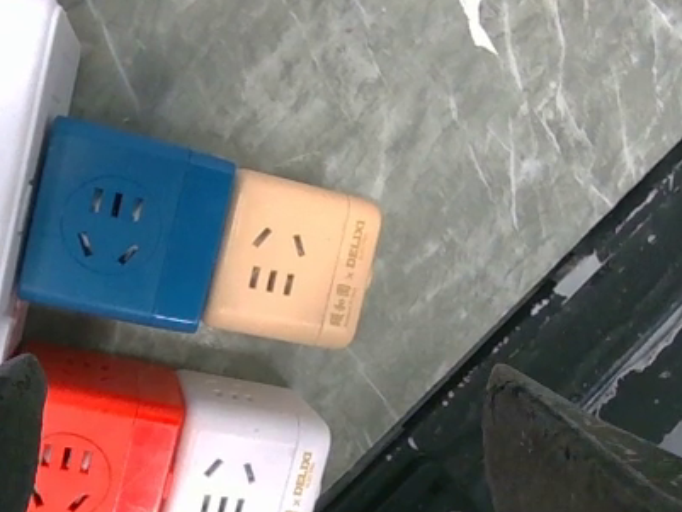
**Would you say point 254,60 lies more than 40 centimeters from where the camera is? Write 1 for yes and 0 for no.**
0

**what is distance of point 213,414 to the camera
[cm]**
26.1 centimeters or so.

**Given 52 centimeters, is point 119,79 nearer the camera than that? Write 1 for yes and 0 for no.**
1

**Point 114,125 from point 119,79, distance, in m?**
I get 0.018 meters.

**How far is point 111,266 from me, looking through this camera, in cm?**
About 23.0 centimeters from the camera.

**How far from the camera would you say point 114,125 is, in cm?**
It's about 28.6 centimeters away.

